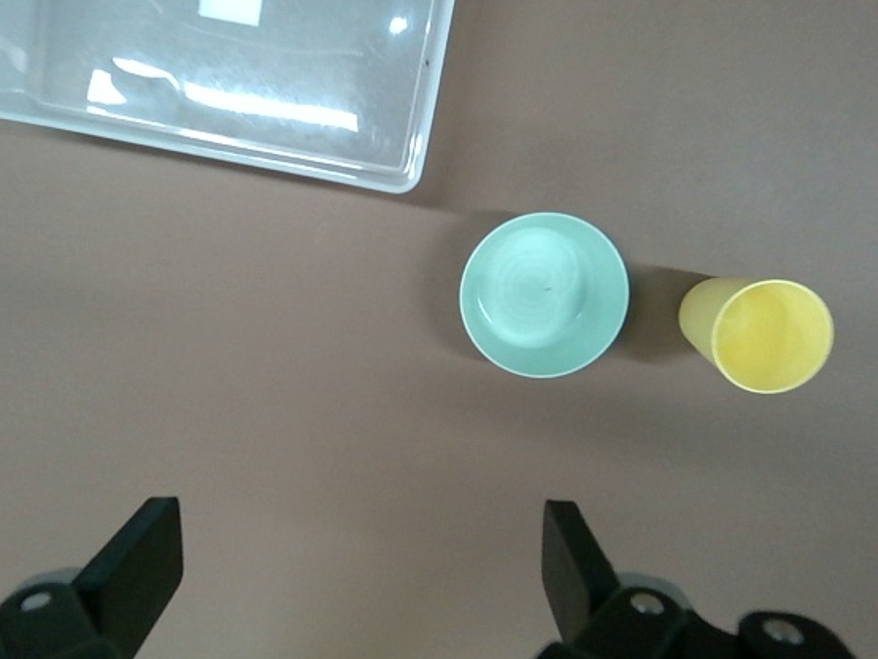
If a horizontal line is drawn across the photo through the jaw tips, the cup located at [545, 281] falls above it.
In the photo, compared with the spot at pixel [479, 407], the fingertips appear lower.
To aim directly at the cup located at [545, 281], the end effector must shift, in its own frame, up.
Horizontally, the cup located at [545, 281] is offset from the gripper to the right.
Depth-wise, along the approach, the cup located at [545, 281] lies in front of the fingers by 32.1 cm.
